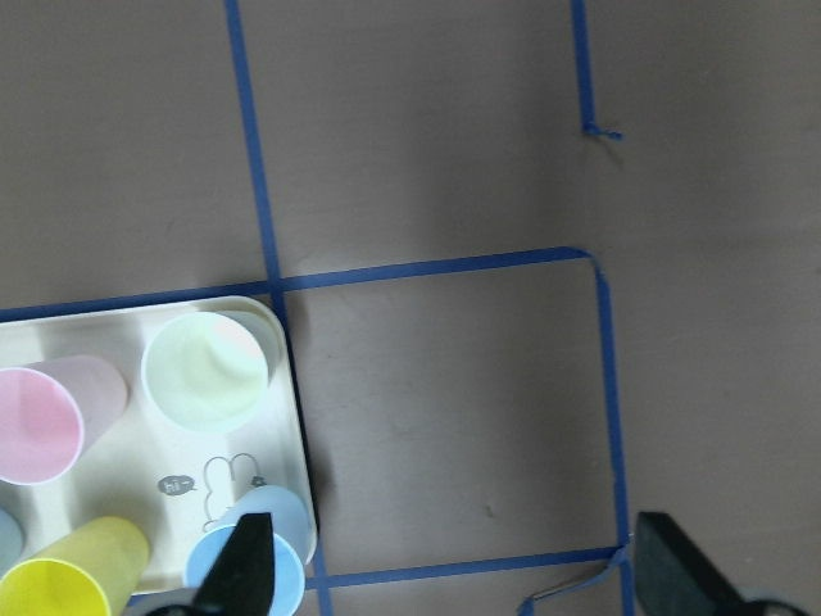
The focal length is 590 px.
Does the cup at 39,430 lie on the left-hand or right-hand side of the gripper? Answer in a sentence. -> The answer is left.
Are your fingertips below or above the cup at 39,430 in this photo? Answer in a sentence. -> In the photo, the fingertips are below the cup at 39,430.
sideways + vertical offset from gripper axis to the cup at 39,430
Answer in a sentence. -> Move 277 mm left and 56 mm down.
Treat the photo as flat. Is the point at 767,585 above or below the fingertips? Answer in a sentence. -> In the photo, the point at 767,585 is below the fingertips.
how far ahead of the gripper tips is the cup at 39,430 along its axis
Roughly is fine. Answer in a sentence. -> It's 249 mm.
